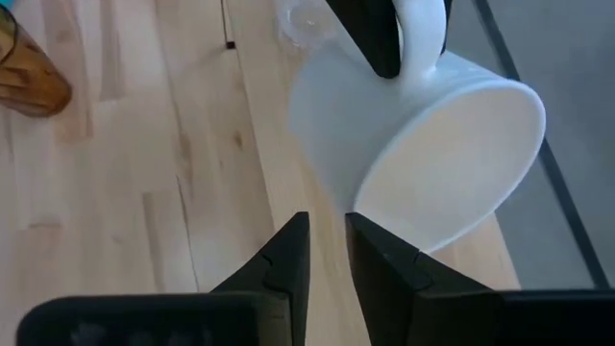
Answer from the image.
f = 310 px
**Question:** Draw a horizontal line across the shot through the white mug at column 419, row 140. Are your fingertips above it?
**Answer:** no

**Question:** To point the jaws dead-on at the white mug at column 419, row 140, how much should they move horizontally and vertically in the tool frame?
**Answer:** right: 3.1 centimeters, then up: 2.7 centimeters

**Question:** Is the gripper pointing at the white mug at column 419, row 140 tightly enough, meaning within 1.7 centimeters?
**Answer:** no

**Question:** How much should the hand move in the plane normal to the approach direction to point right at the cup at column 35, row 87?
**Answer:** left: 30.1 centimeters, then up: 2.7 centimeters

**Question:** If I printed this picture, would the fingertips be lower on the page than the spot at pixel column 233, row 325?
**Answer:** no

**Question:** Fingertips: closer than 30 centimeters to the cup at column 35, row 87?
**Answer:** no

